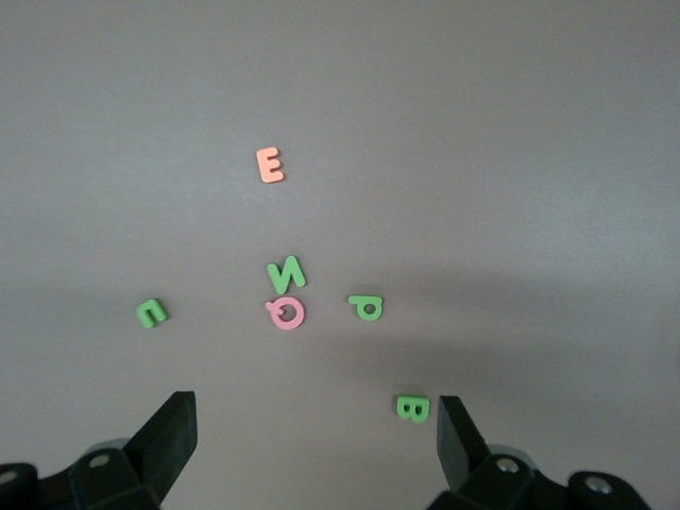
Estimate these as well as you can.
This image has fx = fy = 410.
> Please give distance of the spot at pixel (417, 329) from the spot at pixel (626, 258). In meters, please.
~0.218 m
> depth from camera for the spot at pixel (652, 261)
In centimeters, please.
Depth: 40.3 cm.
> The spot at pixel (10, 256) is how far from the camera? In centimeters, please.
It's about 41.1 cm away.
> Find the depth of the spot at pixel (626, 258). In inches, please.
15.9 in.
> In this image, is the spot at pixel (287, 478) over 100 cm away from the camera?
No
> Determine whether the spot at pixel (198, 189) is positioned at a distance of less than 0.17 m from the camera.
No
